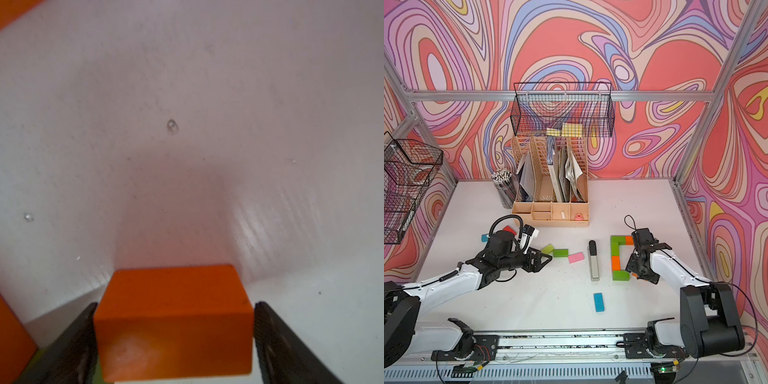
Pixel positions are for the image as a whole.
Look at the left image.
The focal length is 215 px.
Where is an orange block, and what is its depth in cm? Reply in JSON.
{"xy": [172, 299], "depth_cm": 8.4}
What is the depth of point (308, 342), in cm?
12.0
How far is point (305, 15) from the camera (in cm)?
8.5
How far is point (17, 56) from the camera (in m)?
0.086
